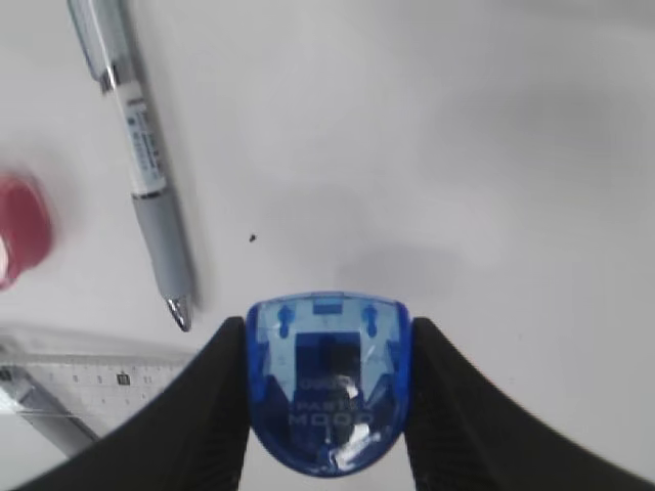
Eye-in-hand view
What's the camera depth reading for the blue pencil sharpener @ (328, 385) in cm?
10.5 centimetres
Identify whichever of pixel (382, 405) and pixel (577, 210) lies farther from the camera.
Pixel (577, 210)
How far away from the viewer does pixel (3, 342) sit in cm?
21.3 centimetres
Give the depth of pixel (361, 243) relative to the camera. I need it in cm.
17.1 centimetres
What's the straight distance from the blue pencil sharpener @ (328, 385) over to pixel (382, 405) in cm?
1.2 centimetres
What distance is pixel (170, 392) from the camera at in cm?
8.4 centimetres
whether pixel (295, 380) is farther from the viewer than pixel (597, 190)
Nope
